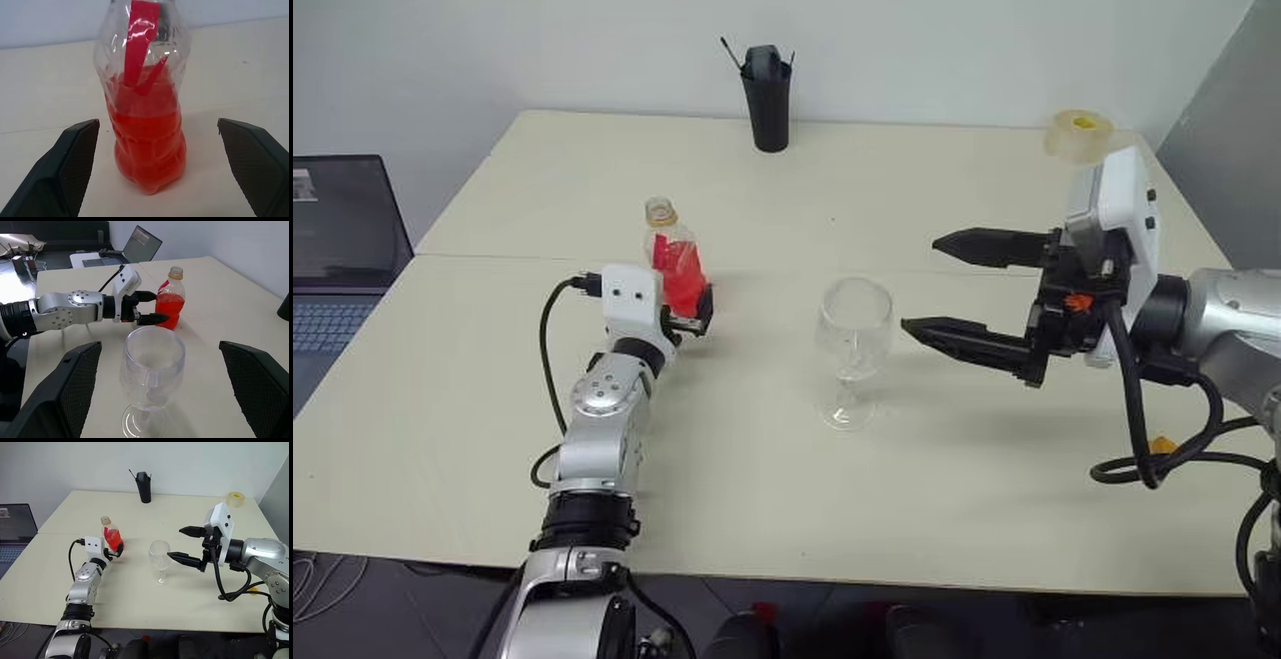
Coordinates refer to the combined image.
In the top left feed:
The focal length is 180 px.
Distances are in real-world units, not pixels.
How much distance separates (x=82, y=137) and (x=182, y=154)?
0.10m

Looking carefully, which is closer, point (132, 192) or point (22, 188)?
point (22, 188)

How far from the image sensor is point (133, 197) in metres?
0.14

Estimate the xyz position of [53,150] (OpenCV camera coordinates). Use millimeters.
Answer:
(-34, 17, 66)

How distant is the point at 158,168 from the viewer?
13.3cm

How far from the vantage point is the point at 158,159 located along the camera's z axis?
0.426 ft

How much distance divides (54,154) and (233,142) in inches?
3.12

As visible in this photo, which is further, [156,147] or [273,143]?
[156,147]

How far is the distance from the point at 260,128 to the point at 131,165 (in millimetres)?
88

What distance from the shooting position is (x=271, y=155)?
6.3 cm

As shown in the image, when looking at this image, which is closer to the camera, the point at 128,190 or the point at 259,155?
the point at 259,155

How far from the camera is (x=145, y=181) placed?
5.38 inches

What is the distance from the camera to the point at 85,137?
0.263 ft

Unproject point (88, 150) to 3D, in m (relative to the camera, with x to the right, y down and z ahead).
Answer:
(-0.026, 0.021, 0.083)

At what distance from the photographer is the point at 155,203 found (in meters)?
0.14

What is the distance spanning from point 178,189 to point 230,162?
0.226 ft

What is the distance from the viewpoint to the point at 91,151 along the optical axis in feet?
0.29
